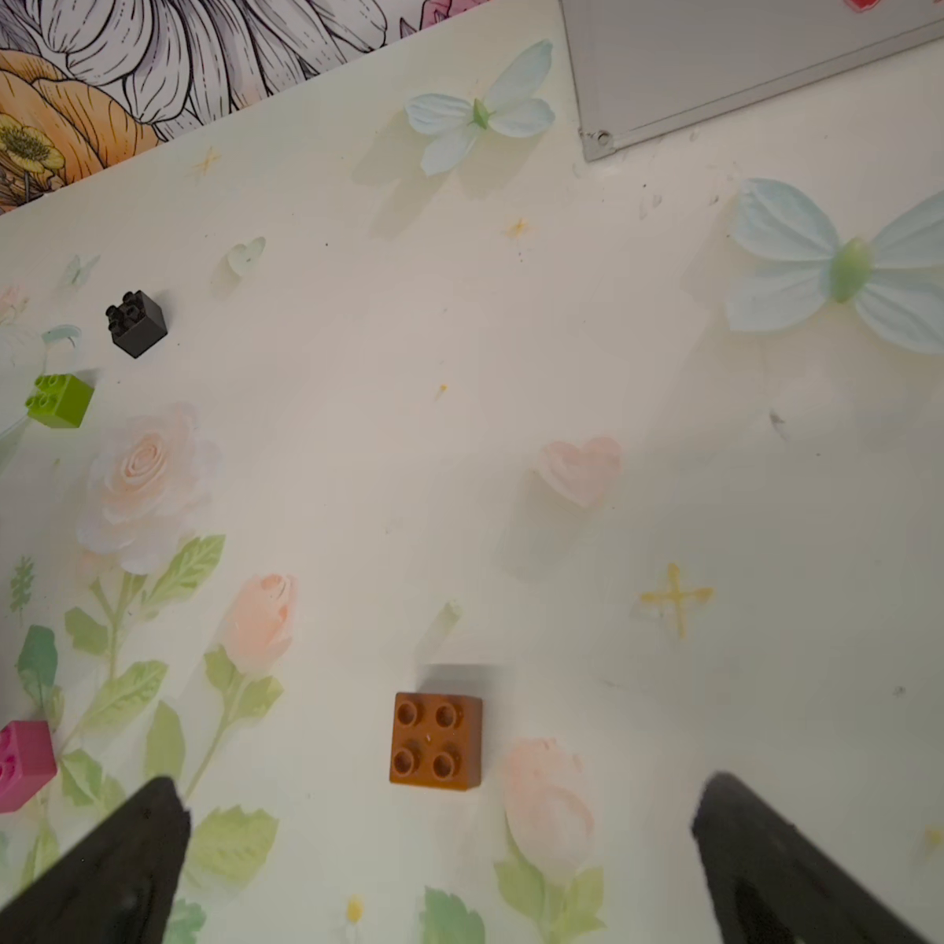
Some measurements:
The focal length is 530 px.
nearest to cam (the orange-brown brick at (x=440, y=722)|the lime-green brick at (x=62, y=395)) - The orange-brown brick
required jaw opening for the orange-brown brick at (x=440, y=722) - 1.4 inches
